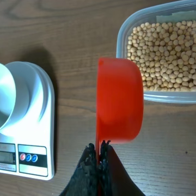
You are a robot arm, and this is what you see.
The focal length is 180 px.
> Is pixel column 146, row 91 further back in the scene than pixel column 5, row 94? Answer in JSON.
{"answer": false}
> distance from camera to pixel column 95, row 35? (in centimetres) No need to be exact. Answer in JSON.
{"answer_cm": 32}
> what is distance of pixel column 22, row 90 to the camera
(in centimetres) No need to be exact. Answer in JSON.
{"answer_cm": 29}
